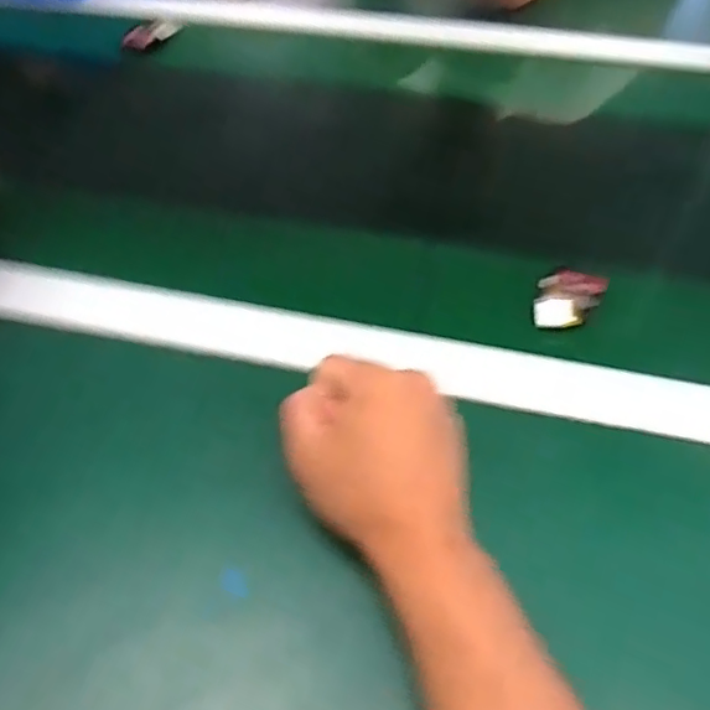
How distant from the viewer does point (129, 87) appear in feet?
3.57

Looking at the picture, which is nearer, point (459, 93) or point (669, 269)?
point (669, 269)

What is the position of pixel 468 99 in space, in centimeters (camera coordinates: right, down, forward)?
(18.8, -42.4, 114.6)

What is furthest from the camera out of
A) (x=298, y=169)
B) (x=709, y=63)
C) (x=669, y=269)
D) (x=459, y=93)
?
(x=298, y=169)

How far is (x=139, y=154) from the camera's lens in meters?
1.14

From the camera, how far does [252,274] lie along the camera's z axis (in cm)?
132.3

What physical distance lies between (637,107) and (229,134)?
0.68m

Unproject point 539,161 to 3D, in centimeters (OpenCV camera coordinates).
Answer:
(31.3, -33.1, 119.7)

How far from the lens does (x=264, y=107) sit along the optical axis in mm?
1200

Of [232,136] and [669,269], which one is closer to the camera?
[669,269]

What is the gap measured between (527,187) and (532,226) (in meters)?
0.07

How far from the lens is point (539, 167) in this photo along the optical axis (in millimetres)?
1205

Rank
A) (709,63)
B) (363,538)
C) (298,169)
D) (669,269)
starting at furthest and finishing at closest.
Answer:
1. (298,169)
2. (669,269)
3. (709,63)
4. (363,538)

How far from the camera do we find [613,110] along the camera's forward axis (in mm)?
1128

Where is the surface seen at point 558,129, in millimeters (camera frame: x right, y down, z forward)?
(335, -374, 1160)

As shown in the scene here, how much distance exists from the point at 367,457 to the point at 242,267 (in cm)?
101.7

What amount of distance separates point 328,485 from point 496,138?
0.98m

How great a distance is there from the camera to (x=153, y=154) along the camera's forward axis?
1.16 m

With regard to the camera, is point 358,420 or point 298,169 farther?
point 298,169

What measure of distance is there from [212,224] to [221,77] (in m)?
0.26

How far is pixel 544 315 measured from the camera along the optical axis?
465 millimetres

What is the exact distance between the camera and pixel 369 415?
1.114ft

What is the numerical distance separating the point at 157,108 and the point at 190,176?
13.4 centimetres
